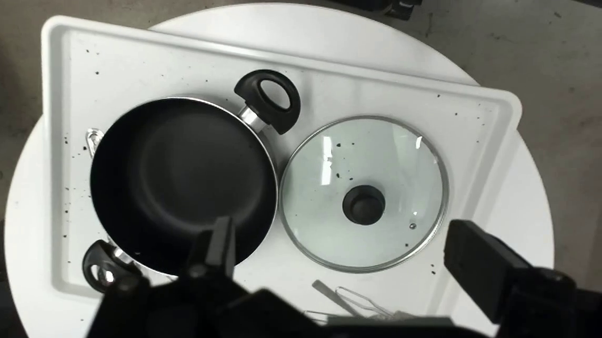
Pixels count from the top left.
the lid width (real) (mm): 249
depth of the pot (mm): 606
